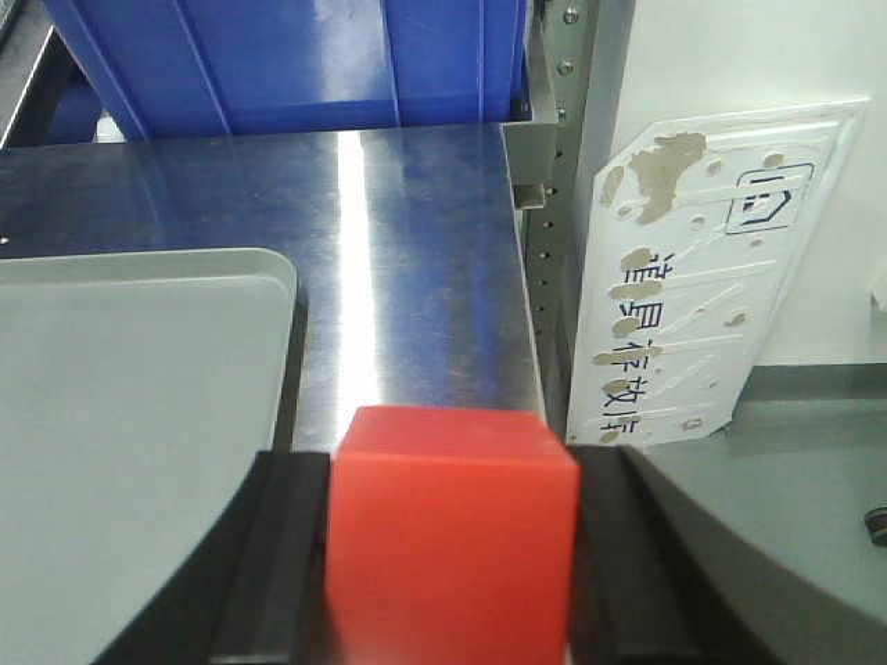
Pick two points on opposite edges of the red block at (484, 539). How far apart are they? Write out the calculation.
Real size ≈ 3.2 cm
Edge pixels: (325, 533), (576, 544)
Size in the image = sqrt((576 - 325)^2 + (544 - 533)^2) = 251 px
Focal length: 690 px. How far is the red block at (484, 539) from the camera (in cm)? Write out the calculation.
Distance from the camera = focal length * real size / size in the image = 690 * 3.2 / 251 = 8.8 cm
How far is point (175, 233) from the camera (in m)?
0.467
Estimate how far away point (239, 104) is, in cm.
52.5
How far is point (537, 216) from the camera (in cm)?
78.0
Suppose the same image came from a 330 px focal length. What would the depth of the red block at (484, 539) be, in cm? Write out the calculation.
Distance from the camera = focal length * real size / size in the image = 330 * 3.2 / 251 = 4.2 cm
